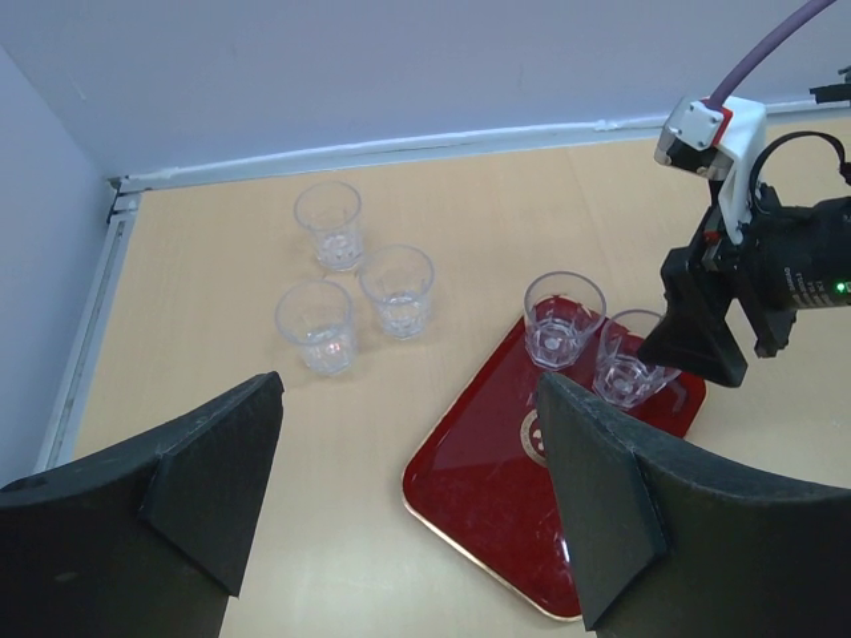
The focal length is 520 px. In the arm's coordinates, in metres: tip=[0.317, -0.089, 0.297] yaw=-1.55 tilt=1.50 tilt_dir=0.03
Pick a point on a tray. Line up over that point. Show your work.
Tray: at (476, 484)
Going straight down, the gripper lands at: (441, 567)
Offset right in the image ≈ 0.029 m
Offset up in the image ≈ 0.059 m
Image right, in the arm's axes = (cos(yaw), sin(yaw)) = (cos(-1.55), sin(-1.55)) = (0.021, -1.000)
Image up, in the arm's axes = (-sin(yaw), cos(yaw)) = (1.000, 0.021)
Move = offset right · image right + offset up · image up = 0.029 · (0.021, -1.000) + 0.059 · (1.000, 0.021) = (0.060, -0.028) m
New position = tip + move = (0.317, -0.089) + (0.060, -0.028) = (0.377, -0.117) m
Length of the move = √(0.060² + (-0.028)²) = 0.066 m
Lined up before moving (within 0.02 m)? 0.066 ≥ 0.02, so no
